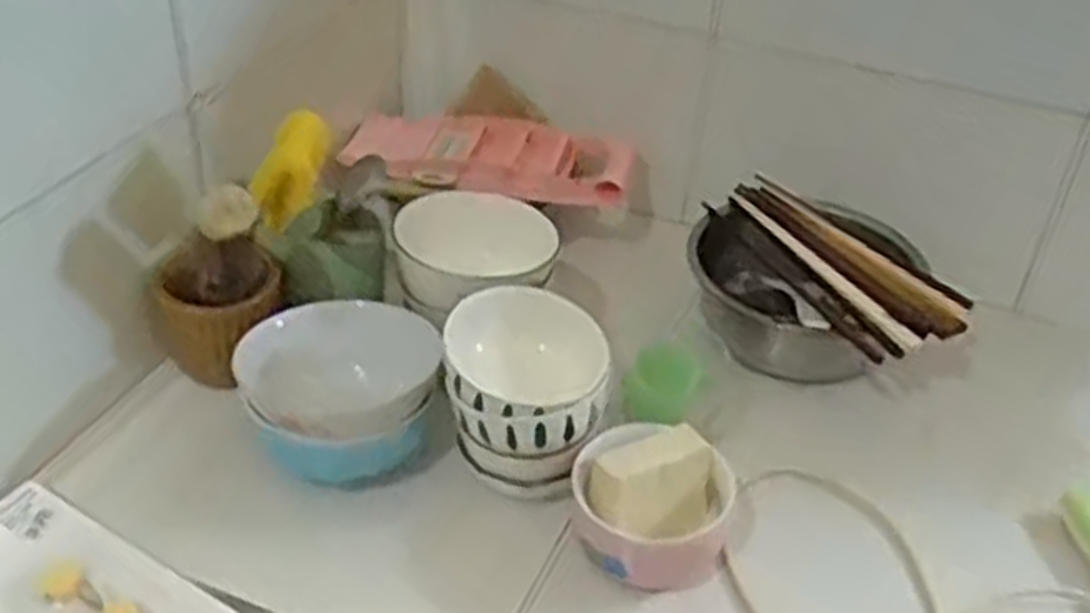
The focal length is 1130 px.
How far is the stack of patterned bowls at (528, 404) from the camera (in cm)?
81.5
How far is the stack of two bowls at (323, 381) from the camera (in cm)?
83.6
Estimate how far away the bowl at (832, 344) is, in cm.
99.3
